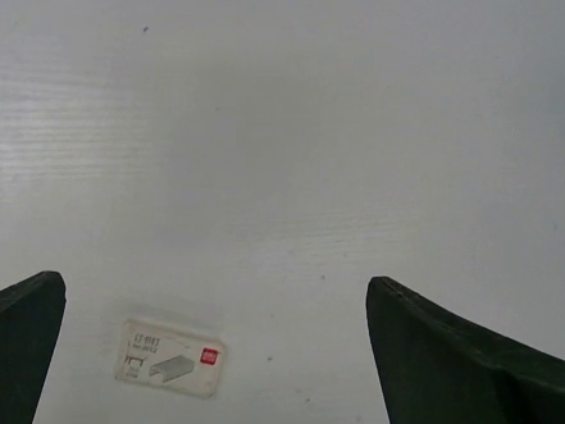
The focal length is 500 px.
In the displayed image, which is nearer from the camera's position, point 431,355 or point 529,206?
point 431,355

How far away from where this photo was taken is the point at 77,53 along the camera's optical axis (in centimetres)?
27.5

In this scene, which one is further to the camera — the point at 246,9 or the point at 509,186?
the point at 509,186

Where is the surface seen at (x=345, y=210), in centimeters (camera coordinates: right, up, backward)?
(3.9, 0.1, -32.0)

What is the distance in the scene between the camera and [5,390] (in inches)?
4.15

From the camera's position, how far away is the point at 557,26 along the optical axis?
398 mm

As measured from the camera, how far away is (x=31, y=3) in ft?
0.883

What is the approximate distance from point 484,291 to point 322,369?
0.127 meters

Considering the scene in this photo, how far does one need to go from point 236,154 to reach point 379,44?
12.7 centimetres

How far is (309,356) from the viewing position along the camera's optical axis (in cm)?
30.0

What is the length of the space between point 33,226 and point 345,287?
0.607 feet

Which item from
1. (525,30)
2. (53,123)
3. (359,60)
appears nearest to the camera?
(53,123)

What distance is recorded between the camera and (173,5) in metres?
0.297

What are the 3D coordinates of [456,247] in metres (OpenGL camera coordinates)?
(0.115, -0.024, -0.344)

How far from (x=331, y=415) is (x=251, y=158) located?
0.162 m

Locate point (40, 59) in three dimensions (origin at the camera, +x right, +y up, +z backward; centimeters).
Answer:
(-13.5, 8.5, -26.7)

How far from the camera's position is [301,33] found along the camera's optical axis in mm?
324

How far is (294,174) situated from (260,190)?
0.024 metres

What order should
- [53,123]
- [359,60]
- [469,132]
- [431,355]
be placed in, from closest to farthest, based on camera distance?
[431,355] < [53,123] < [359,60] < [469,132]

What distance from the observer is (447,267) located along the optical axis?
0.340m

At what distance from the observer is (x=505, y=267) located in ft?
1.167

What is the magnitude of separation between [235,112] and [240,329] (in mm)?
129

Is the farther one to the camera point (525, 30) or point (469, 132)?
point (525, 30)
